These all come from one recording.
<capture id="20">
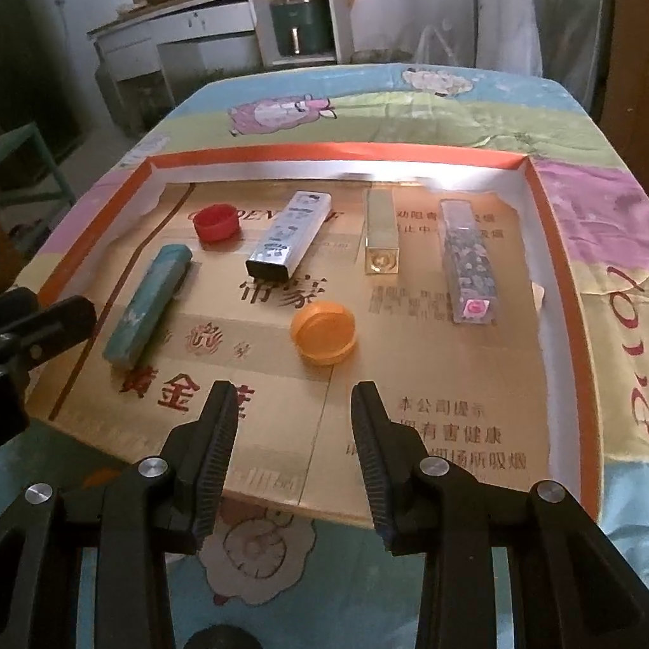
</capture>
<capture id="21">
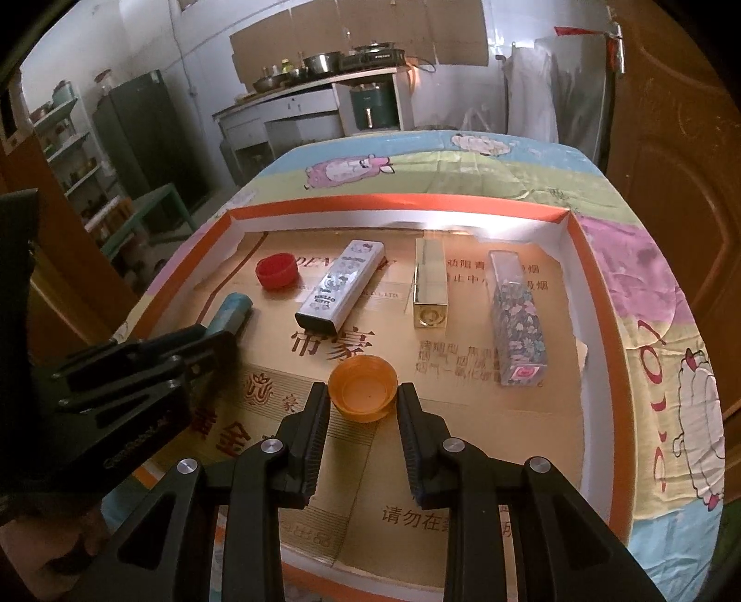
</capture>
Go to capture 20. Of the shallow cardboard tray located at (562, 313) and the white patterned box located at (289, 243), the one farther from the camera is the white patterned box.
